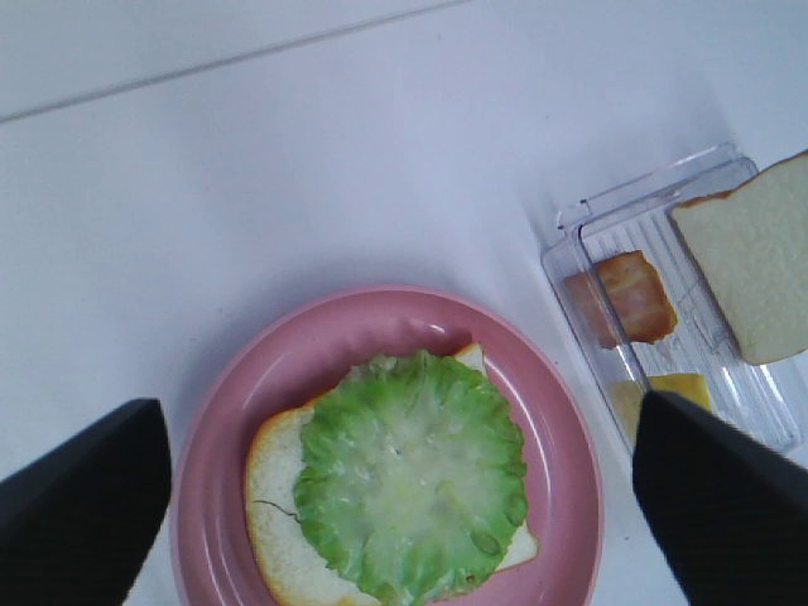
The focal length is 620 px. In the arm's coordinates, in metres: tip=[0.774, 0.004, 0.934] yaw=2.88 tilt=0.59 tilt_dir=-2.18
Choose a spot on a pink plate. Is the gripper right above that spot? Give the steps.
Pink plate: at (307, 350)
Going straight down, the gripper lands at: (304, 410)
Error right in the image ≈ 0.001 m
Error up in the image ≈ 0.029 m
Image right, in the arm's axes = (cos(yaw), sin(yaw)) = (cos(2.88), sin(2.88)) = (-0.966, 0.259)
Image up, in the arm's axes = (-sin(yaw), cos(yaw)) = (-0.259, -0.966)
Move = error right · image right + error up · image up = 0.001 · (-0.966, 0.259) + 0.029 · (-0.259, -0.966) = (-0.008, -0.028) m
New position = tip + move = (0.774, 0.004) + (-0.008, -0.028) = (0.766, -0.024) m
Length of the move = √((-0.008)² + (-0.028)²) = 0.029 m
Lined up (within 0.02 m)? 0.029 ≥ 0.02, so no
